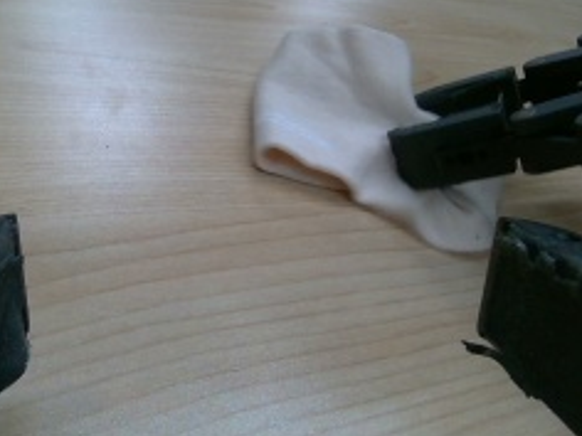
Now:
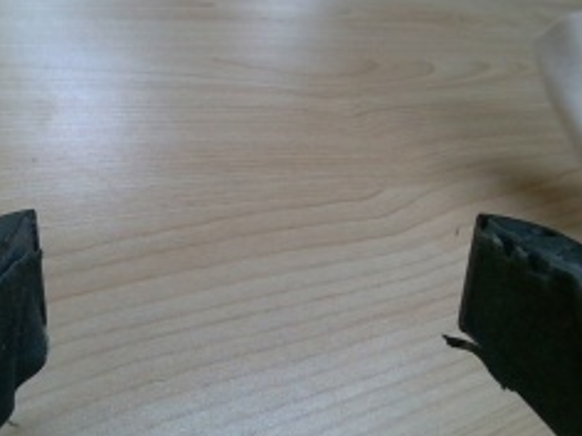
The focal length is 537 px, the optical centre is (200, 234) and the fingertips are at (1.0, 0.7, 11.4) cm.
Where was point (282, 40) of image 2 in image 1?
[340, 46]
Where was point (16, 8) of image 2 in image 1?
out of view
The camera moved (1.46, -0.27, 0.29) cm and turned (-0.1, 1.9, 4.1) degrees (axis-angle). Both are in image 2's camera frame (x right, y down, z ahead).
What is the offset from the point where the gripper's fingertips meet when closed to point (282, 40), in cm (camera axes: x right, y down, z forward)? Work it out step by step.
Match in image 1: (340, 46)
Lens distortion: small
Corrected for the turn = (340, 46) rotated by (0.1, -1.9, -4.1) degrees = (308, 38)
Disparity in x = 308 - 282 = 26 px
Pixels from centre = 308 - 200 = 108 px
Depth = (focal length · move right - pixels from centre · move ahead) / disparity = (537 · 1.46 - 108 · 0.29) / 26 = (784.02 - 31.32) / 26 = 752.7 / 26 = 29.0 cm
Right of the camera = (x - centre x) · depth / focal length = (282 - 200) · 29.0 / 537 = 4.4 cm
Down from the camera = (y - centre y) · depth / focal length = (40 - 234) · 29.0 / 537 = -10.5 cm
Offset = (right, down, depth) - fingertips = (4.4, -10.5, 29.0) - (1.0, 0.7, 11.4) = (3.4, -11.2, 17.6) cm
Would the fingertips close on that exact spot? no
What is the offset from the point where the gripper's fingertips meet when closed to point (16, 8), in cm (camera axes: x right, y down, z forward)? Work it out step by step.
Match in image 1: out of view, so can't triangulate
Estimated depth ≈ 24.2 cm
Right of the camera ≈ -8.4 cm
Down from the camera ≈ -10.3 cm
Offset = (right, down, depth) - fingertips = (-8.4, -10.3, 24.2) - (1.0, 0.7, 11.4) = (-9.4, -11.0, 12.8) cm
Would the fingertips close on that exact spot? no
